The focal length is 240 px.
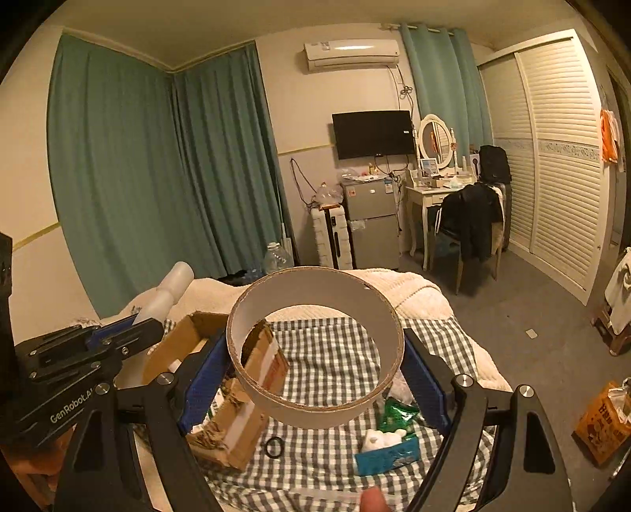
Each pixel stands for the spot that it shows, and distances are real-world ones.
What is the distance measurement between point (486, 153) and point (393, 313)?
8.551 feet

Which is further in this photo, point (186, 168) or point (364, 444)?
point (186, 168)

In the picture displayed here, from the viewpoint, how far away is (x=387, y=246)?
2041 millimetres

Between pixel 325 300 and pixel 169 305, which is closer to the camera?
pixel 325 300

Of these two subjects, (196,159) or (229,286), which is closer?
(229,286)

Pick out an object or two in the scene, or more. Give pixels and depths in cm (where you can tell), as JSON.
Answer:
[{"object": "blue tissue pack", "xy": [389, 453], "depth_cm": 25.9}, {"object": "green packet", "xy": [396, 416], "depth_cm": 32.7}, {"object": "black ring", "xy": [274, 447]}, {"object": "tube", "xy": [166, 294], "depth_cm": 16.7}, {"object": "wide white cardboard ring", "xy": [316, 347]}]

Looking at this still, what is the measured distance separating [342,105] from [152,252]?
79.07 inches

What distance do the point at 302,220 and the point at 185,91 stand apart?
1891mm

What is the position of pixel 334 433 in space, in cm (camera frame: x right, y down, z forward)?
(3.4, 29.3, 34.7)

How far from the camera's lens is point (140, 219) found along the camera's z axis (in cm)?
137.4

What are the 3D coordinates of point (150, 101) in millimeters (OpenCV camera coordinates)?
(-1435, -1426, 1401)

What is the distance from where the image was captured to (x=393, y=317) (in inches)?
4.52

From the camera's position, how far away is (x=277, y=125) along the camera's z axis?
1.98m

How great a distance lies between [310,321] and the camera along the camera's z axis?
606 millimetres

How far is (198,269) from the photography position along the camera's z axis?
88.30 inches

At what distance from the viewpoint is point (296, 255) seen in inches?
97.44

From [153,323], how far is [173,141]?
2447 millimetres

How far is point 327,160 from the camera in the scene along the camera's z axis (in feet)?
6.84
